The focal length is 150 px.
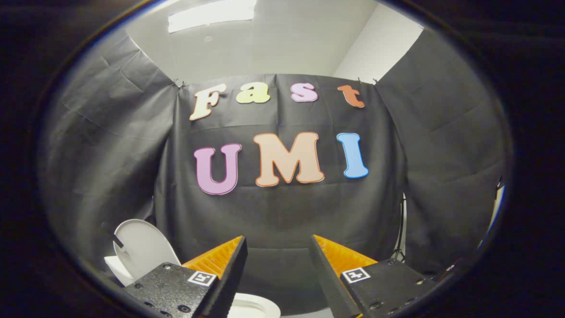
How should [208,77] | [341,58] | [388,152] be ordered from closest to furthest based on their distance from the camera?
1. [388,152]
2. [208,77]
3. [341,58]

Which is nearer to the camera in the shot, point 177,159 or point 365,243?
point 365,243

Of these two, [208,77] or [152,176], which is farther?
[208,77]

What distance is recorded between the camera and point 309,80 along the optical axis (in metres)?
1.065

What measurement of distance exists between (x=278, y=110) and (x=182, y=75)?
51.44 inches

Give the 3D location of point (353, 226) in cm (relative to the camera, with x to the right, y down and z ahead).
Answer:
(35.2, 37.1, 62.8)

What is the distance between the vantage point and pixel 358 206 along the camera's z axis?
0.666 m

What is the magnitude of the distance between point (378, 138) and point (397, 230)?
0.667m

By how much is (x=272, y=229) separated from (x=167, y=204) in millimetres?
607

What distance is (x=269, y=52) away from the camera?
165.6cm

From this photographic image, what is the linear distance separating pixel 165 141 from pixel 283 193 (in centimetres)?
87.8

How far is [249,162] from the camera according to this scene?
0.775m

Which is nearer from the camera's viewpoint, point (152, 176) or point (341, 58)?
point (152, 176)

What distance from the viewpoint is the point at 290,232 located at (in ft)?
2.062

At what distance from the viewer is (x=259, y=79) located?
1104 millimetres

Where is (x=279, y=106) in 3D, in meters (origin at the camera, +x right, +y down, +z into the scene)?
(-0.018, -0.384, 0.937)

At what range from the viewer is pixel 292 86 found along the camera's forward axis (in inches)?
40.62

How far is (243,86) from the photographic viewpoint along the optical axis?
107.3 centimetres

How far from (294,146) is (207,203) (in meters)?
0.561

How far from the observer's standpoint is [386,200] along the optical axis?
681 mm

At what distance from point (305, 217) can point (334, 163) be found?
0.344 metres

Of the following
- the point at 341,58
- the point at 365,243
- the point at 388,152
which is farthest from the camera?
the point at 341,58

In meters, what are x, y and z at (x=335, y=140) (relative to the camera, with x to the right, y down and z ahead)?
(0.295, -0.123, 0.827)
